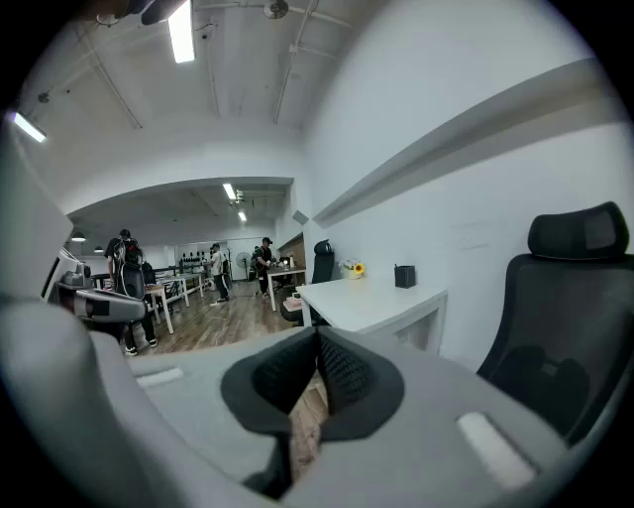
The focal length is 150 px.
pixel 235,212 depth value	553.0 cm
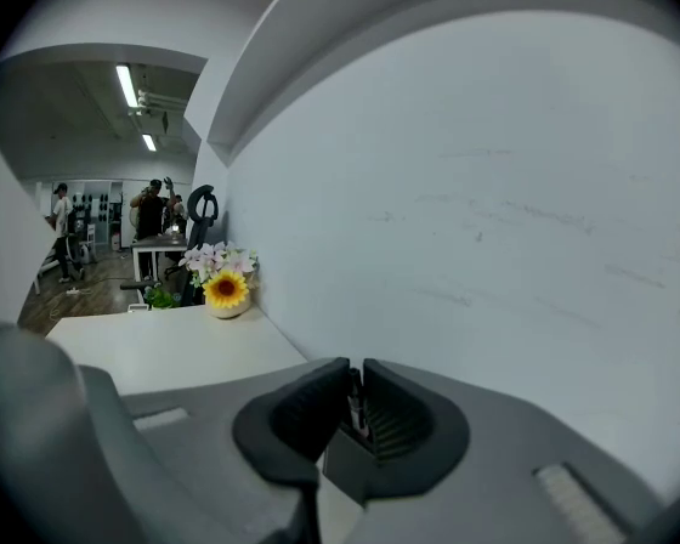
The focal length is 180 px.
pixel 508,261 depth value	11.4 cm
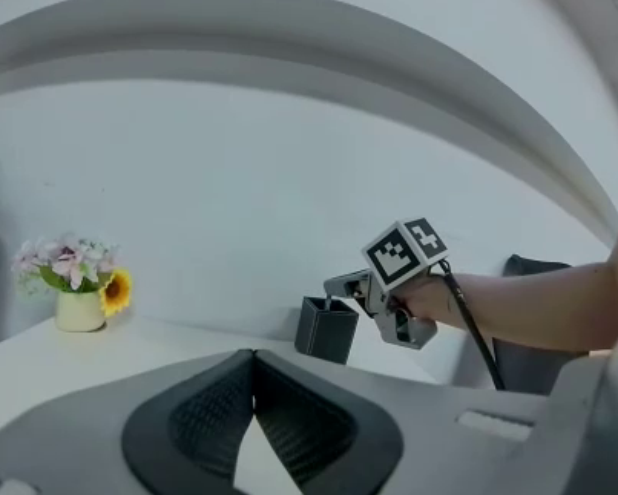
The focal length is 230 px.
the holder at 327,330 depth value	42.4 cm
